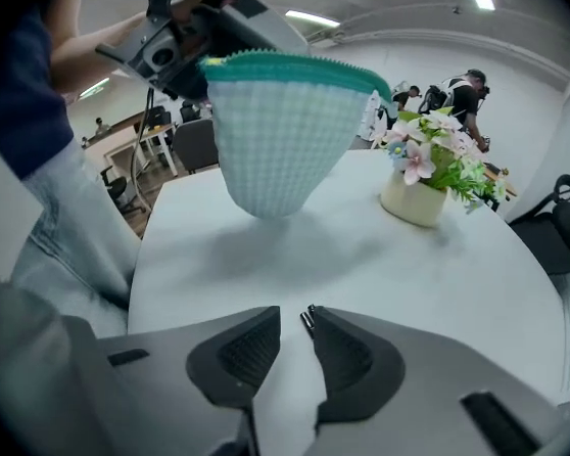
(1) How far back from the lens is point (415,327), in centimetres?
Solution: 12.1
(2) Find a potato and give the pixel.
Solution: not found
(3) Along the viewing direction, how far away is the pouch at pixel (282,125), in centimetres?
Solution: 9.7
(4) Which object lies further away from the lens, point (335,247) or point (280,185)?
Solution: point (335,247)
